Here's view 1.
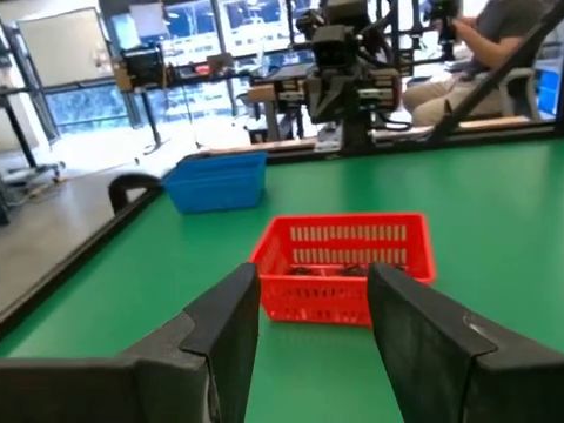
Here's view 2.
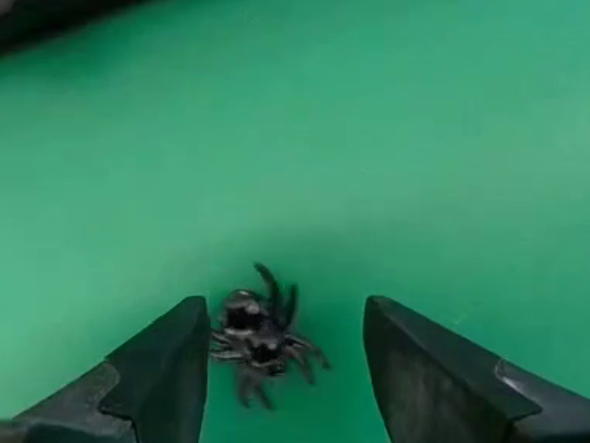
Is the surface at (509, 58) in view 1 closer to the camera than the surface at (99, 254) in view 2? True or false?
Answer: False
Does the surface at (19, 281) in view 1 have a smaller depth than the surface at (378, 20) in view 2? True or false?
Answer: False
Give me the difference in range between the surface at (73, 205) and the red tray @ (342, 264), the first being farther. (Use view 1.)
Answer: 2.71m
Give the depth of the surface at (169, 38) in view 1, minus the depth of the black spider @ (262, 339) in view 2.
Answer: 3.53m
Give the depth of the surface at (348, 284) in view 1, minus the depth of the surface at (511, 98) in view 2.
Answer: 0.18m
